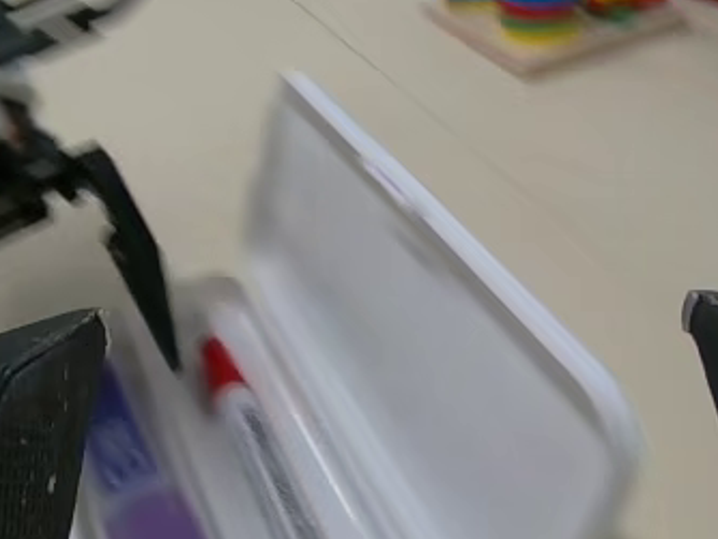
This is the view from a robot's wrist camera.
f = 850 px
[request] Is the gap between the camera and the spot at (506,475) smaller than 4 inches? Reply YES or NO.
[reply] NO.
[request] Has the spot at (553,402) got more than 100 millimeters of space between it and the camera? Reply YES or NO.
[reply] YES.
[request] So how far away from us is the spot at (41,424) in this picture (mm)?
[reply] 80 millimeters.
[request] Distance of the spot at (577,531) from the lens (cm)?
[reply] 18.6 centimeters.
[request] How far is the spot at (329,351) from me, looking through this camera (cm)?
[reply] 29.7 centimeters.
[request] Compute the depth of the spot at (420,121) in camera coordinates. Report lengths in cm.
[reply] 47.7 centimeters.
